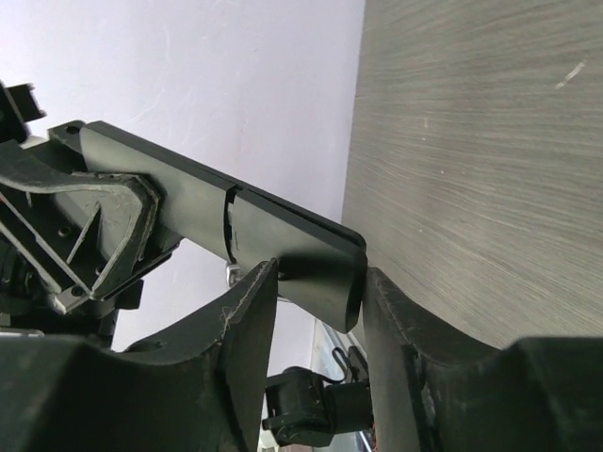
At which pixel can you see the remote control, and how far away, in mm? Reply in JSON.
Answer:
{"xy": [292, 240], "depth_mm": 143}

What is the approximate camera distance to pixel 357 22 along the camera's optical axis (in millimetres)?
668

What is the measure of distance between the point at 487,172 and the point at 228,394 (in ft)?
1.08

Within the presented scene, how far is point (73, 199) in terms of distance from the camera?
212 mm

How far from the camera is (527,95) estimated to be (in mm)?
298

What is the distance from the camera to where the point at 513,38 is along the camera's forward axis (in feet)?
1.02

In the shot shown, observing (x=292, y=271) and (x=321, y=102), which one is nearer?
(x=292, y=271)

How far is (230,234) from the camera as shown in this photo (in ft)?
0.54

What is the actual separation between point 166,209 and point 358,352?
49.7 centimetres

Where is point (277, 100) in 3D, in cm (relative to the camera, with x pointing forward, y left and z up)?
(70.9, 4.0, 21.8)

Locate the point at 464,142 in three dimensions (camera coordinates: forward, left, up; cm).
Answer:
(37.3, -15.4, 7.8)

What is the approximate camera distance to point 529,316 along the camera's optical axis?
0.29m

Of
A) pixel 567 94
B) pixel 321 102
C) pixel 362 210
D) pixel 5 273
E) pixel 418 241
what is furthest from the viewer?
pixel 321 102

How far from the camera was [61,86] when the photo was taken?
2.081 ft

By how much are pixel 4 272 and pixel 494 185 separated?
36.9 cm

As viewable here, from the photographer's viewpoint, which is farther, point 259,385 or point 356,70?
point 356,70

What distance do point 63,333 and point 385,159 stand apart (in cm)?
40.7

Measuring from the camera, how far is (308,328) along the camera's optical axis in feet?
2.85
